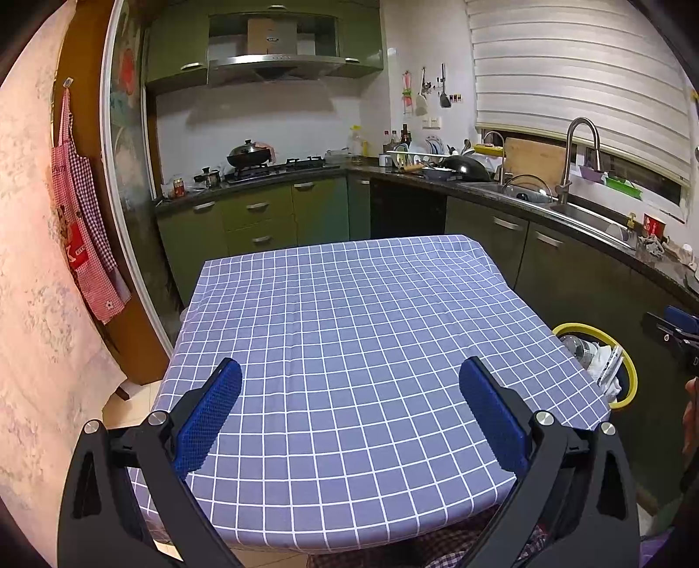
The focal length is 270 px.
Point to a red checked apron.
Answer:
(83, 236)

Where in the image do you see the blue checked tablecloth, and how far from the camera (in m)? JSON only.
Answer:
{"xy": [350, 323], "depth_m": 0.403}

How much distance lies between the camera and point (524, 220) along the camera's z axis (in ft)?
2.486

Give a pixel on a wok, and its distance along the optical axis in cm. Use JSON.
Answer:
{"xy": [249, 153], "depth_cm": 151.0}

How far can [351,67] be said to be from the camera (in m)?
1.559

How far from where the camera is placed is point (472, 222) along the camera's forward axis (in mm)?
982

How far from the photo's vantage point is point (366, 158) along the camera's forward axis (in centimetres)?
212.6

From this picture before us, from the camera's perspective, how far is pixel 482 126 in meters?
1.296

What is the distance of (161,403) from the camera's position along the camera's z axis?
26.5cm

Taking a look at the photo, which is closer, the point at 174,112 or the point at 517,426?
the point at 517,426

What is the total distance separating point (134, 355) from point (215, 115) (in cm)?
170.9

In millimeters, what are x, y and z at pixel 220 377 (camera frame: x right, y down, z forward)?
(-50, 35, 93)

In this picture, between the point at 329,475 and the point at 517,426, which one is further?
the point at 329,475

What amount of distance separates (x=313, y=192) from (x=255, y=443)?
162.9 centimetres

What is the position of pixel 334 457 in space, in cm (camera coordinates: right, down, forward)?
(-1.1, 16.4, 22.3)

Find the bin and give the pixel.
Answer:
(629, 380)

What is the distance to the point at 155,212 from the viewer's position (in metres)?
1.226

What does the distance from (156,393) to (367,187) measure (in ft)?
5.517

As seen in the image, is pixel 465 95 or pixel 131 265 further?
pixel 465 95

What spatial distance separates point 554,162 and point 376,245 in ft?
3.760

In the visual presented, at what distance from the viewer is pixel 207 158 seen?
1.645m
